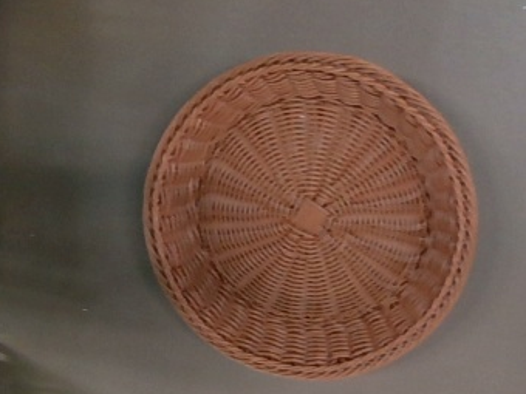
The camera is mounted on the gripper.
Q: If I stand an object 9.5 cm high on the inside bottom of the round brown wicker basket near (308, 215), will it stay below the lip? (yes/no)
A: No.
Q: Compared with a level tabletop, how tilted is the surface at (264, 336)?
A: 48°.
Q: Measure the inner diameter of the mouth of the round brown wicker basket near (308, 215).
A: 27.4 cm.
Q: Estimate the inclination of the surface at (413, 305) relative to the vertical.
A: 31°.
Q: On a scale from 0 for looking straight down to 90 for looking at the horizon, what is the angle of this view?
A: 15°.
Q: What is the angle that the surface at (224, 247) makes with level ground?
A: 2°.
